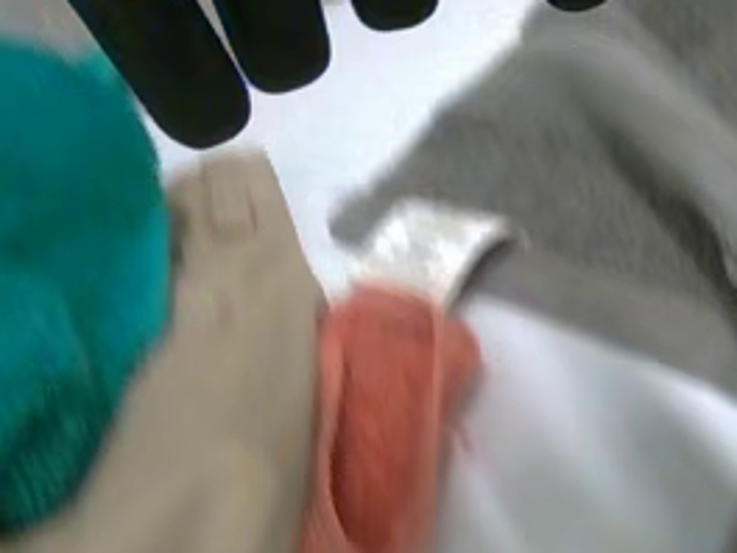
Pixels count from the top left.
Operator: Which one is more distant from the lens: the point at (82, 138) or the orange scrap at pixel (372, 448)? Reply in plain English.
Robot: Comparing the orange scrap at pixel (372, 448) and the point at (82, 138), the more distant object is the point at (82, 138).
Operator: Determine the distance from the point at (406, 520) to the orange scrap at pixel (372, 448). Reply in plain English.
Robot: Taking depth into account, the point at (406, 520) and the orange scrap at pixel (372, 448) are 0.022 m apart.
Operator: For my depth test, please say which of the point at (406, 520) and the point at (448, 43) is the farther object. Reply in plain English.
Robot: Of the pair the point at (406, 520) and the point at (448, 43), the one farther out is the point at (448, 43).
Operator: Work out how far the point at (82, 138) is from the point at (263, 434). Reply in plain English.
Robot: The estimated distance from the point at (263, 434) to the point at (82, 138) is 0.111 m.
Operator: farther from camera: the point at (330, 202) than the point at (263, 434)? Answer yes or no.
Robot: yes
